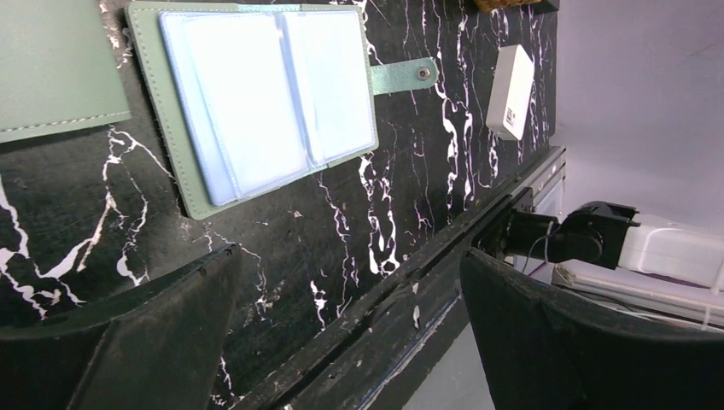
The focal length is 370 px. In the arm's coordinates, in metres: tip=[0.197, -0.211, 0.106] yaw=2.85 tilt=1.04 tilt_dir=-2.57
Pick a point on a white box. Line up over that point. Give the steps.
White box: at (506, 107)
Going straight down, the gripper lands at: (226, 221)
Offset right in the image ~ 0.351 m
Offset up in the image ~ 0.090 m
Image right, in the arm's axes = (cos(yaw), sin(yaw)) = (cos(2.85), sin(2.85)) = (-0.958, 0.287)
Image up, in the arm's axes = (-sin(yaw), cos(yaw)) = (-0.287, -0.958)
Move = offset right * image right + offset up * image up = 0.351 * (-0.958, 0.287) + 0.090 * (-0.287, -0.958) = (-0.362, 0.015) m
New position = tip + move = (0.197, -0.211) + (-0.362, 0.015) = (-0.165, -0.196) m
Distance to move = sqrt((-0.362)**2 + 0.015**2) = 0.362 m
Lined up already (within 0.02 m)? 0.362 >= 0.02, so no
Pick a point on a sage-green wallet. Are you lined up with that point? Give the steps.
Sage-green wallet: at (61, 85)
Going straight down, the gripper lands at: (226, 221)
Offset right in the image ~ -0.075 m
Offset up in the image ~ 0.063 m
Image right, in the arm's axes = (cos(yaw), sin(yaw)) = (cos(2.85), sin(2.85)) = (-0.958, 0.287)
Image up, in the arm's axes = (-sin(yaw), cos(yaw)) = (-0.287, -0.958)
Move = offset right * image right + offset up * image up = -0.075 * (-0.958, 0.287) + 0.063 * (-0.287, -0.958) = (0.054, -0.082) m
New position = tip + move = (0.197, -0.211) + (0.054, -0.082) = (0.251, -0.293) m
Distance to move = sqrt(0.054**2 + (-0.082)**2) = 0.098 m
Lined up (within 0.02 m)? 0.098 >= 0.02, so no
